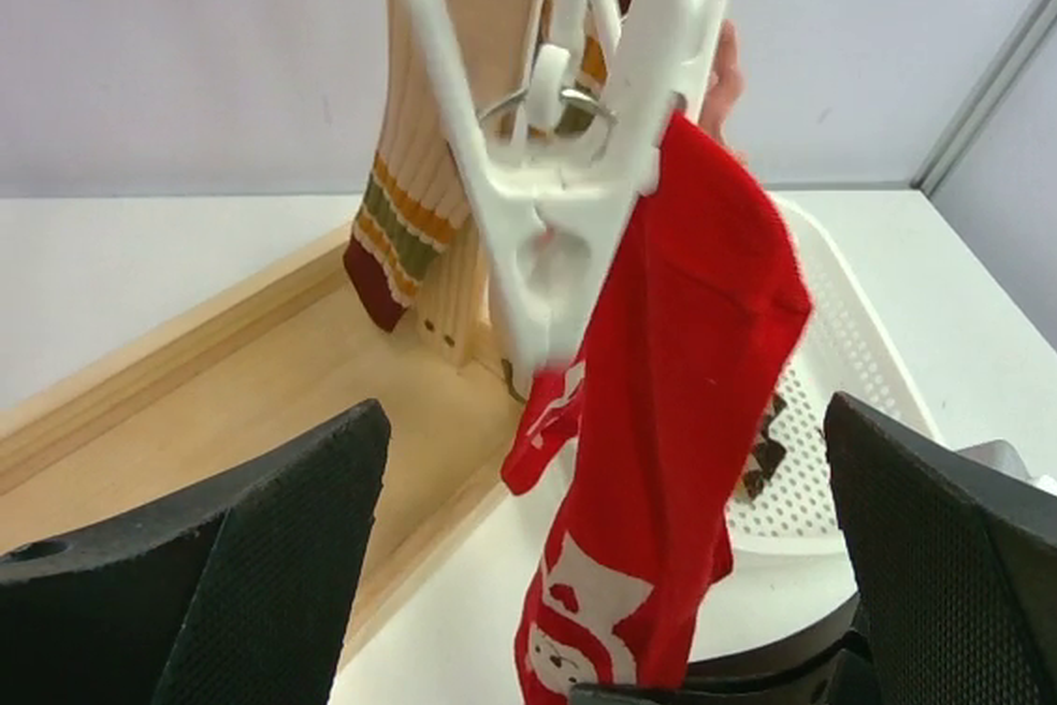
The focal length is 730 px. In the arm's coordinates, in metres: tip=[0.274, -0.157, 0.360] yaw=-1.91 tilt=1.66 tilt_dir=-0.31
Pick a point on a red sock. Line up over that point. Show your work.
Red sock: pixel (592, 603)
Where the gripper would land: below the image
Error right in the image ≈ 0.026 m
Error up in the image ≈ 0.012 m
Image right, in the arm's axes = (cos(yaw), sin(yaw)) = (cos(-1.91), sin(-1.91)) = (-0.333, -0.943)
Image up, in the arm's axes = (-sin(yaw), cos(yaw)) = (0.943, -0.333)
Move = error right · image right + error up · image up = 0.026 · (-0.333, -0.943) + 0.012 · (0.943, -0.333) = (0.003, -0.029) m
Goal = tip + move = (0.274, -0.157) + (0.003, -0.029) = (0.277, -0.186) m
Length of the move = √(0.003² + (-0.029)²) = 0.029 m
Lined up before the move (within 0.02 m)? 0.029 ≥ 0.02, so no
